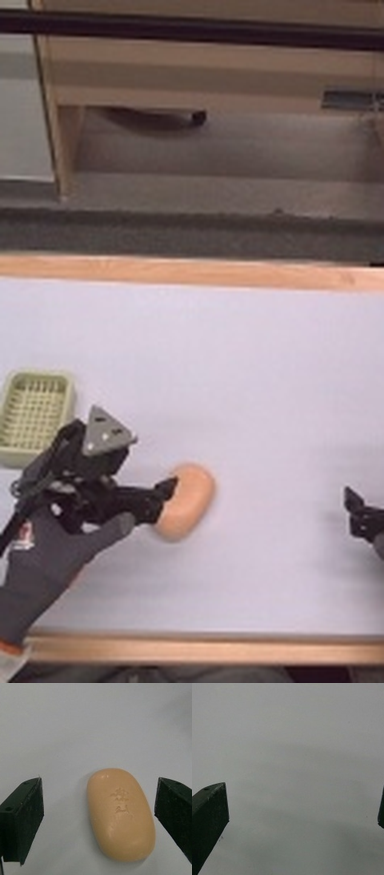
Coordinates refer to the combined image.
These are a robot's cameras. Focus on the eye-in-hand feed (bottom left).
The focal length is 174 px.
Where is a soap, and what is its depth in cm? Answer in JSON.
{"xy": [120, 812], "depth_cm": 14.8}
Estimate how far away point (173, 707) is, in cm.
28.5
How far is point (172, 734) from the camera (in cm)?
24.7
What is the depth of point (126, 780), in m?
0.168
